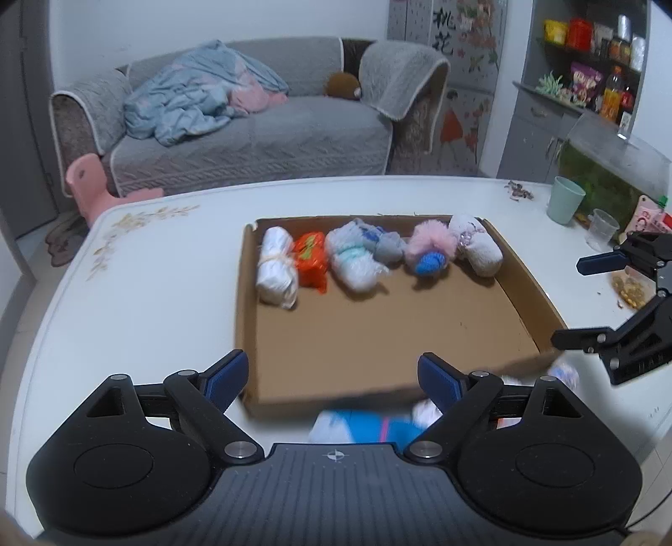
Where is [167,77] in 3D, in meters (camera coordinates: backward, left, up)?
(-0.976, 0.710, 0.894)

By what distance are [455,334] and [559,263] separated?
282mm

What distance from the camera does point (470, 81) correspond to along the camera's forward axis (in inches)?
47.80

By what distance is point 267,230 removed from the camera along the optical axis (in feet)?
1.14

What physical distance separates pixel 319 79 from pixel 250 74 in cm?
34.8

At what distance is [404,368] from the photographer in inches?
10.95

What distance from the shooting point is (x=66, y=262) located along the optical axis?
103.0cm

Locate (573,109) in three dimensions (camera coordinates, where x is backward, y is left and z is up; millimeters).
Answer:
(-878, -989, 752)

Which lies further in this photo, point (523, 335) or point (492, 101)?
point (492, 101)

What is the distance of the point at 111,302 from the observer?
31.5 cm

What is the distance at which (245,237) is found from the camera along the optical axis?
0.33 metres

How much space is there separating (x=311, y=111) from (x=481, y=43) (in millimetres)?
934

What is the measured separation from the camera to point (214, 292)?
33.9 cm

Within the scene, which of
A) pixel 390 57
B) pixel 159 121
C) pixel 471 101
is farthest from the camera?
pixel 471 101

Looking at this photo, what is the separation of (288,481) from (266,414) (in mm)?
199

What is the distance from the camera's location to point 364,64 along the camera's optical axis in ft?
3.95

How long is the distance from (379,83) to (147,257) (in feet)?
3.88

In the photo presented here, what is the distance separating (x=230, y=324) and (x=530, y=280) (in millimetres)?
329

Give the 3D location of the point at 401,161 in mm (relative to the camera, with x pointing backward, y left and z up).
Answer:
(-1265, -280, 548)

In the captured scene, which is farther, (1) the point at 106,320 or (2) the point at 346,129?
(2) the point at 346,129

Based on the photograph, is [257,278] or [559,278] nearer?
[257,278]

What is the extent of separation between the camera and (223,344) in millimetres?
291

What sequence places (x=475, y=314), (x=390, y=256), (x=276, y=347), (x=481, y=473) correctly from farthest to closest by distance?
(x=390, y=256) → (x=475, y=314) → (x=276, y=347) → (x=481, y=473)
